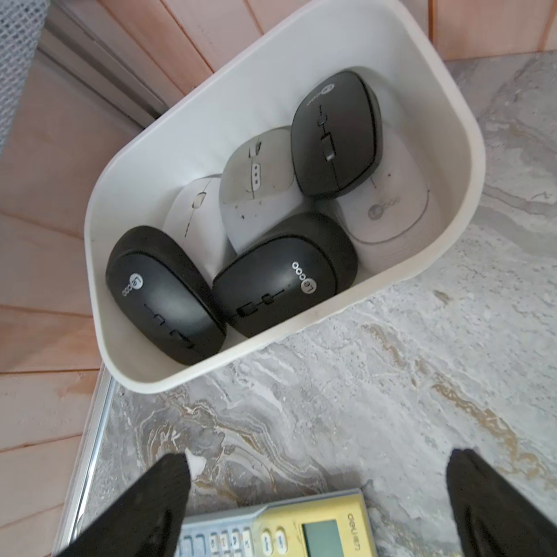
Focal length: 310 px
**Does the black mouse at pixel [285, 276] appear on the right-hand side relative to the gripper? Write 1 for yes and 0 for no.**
0

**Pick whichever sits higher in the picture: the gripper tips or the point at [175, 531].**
the gripper tips

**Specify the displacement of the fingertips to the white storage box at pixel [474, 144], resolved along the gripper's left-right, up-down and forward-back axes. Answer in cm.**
right by 6.9, up by 7.7 and forward by 8.8

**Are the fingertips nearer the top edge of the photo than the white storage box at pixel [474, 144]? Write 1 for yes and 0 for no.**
0

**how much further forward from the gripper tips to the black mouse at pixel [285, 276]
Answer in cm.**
10.6

